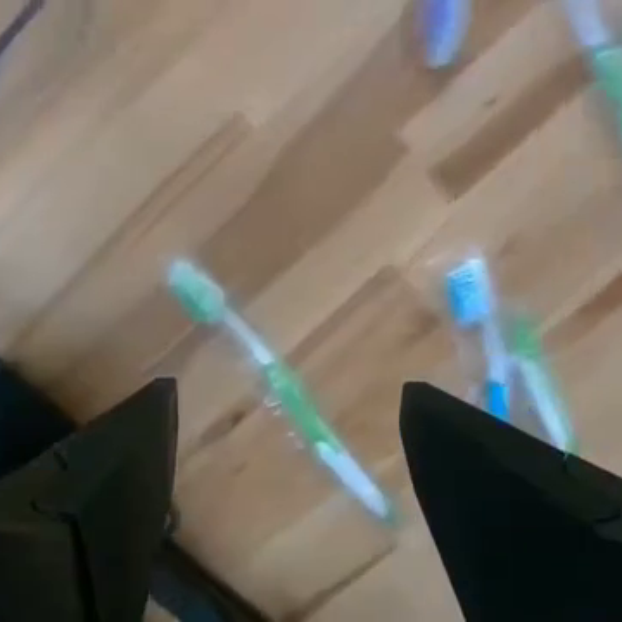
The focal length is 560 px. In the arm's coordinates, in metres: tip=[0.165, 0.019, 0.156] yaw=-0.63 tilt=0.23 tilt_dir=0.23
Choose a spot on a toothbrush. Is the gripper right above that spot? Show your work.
Toothbrush: pixel (201, 294)
Where the gripper would land: (210, 298)
Error right in the picture ≈ -0.005 m
Error up in the picture ≈ 0.001 m
Picture right, in the arm's axes = (cos(yaw), sin(yaw)) = (cos(-0.63), sin(-0.63)) = (0.808, -0.589)
Picture up, in the arm's axes = (-sin(yaw), cos(yaw)) = (0.589, 0.808)
Move = error right · picture right + error up · picture up = -0.005 · (0.808, -0.589) + 0.001 · (0.589, 0.808) = (-0.003, 0.004) m
Target = tip + move = (0.165, 0.019) + (-0.003, 0.004) = (0.162, 0.023) m
Length of the move = √((-0.003)² + 0.004²) = 0.005 m
Lined up (within 0.02 m)? 0.005 < 0.02, so yes
